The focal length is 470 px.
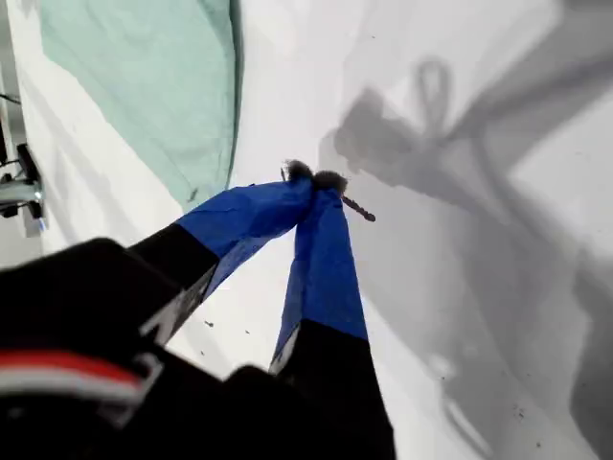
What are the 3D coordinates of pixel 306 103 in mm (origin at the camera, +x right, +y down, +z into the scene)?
(1, -47, 176)

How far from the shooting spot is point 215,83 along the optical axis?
0.676 ft

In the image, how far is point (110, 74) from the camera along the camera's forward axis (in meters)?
0.299

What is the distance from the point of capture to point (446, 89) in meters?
0.131

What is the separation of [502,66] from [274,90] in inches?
3.72

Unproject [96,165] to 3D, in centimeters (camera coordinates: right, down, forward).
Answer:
(-18.1, -5.7, 41.4)

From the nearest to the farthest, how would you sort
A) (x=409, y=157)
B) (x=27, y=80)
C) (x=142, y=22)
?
(x=409, y=157) < (x=142, y=22) < (x=27, y=80)

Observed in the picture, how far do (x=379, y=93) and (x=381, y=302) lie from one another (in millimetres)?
78

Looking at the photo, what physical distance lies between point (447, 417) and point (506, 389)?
33mm

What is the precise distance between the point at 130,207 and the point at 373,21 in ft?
0.939

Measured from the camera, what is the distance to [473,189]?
0.134 metres

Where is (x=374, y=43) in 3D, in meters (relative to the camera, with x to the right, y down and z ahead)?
(0.022, -0.057, 0.144)

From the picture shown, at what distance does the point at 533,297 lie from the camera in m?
0.131

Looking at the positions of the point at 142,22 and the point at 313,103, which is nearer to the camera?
the point at 313,103

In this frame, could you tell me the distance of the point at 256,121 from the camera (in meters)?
0.204

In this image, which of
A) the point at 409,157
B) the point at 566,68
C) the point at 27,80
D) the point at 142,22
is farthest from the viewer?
the point at 27,80

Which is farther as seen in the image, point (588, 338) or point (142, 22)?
point (142, 22)

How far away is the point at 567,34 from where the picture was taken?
10.4 cm

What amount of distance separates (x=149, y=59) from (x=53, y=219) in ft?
1.671

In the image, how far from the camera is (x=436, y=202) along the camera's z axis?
0.146m

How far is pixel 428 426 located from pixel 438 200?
0.308 ft

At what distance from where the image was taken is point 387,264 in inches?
6.75

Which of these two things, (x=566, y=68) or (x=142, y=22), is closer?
(x=566, y=68)
